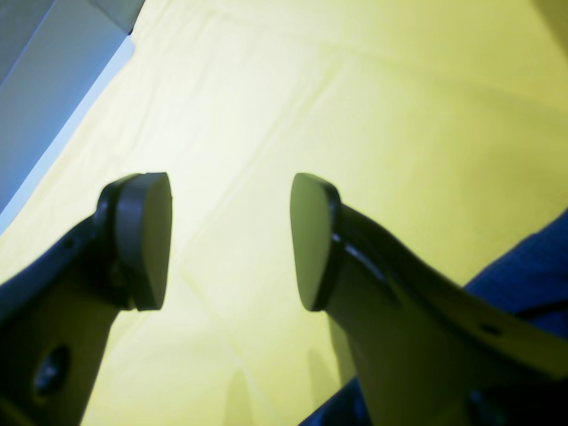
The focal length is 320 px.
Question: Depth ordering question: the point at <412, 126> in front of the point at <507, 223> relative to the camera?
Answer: No

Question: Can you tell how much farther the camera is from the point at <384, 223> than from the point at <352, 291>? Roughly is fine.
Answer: 118 millimetres

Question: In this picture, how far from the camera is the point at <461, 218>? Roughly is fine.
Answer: 185 millimetres

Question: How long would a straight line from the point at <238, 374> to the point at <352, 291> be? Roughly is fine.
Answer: 161 millimetres

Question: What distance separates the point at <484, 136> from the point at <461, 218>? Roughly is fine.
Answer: 48 millimetres

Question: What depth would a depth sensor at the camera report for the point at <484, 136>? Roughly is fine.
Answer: 193 millimetres

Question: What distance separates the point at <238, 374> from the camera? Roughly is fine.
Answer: 211 millimetres

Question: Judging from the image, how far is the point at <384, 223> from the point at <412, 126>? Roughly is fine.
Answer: 65 millimetres

